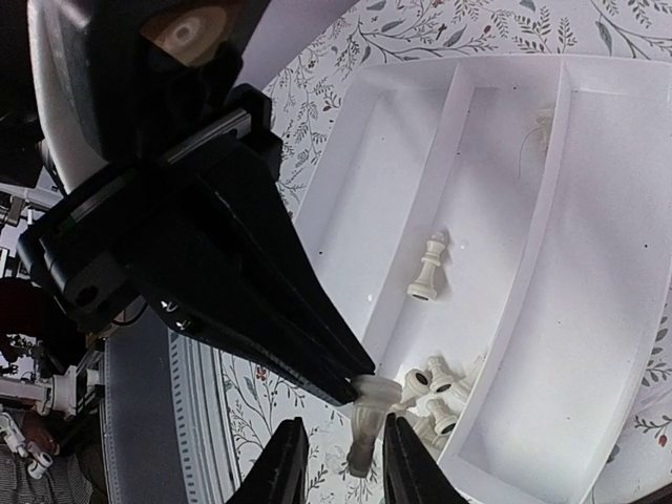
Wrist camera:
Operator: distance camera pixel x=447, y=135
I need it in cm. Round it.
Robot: 24 centimeters
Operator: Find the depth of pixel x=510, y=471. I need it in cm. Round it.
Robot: 16 centimeters
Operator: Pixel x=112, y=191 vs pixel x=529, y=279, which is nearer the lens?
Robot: pixel x=112, y=191
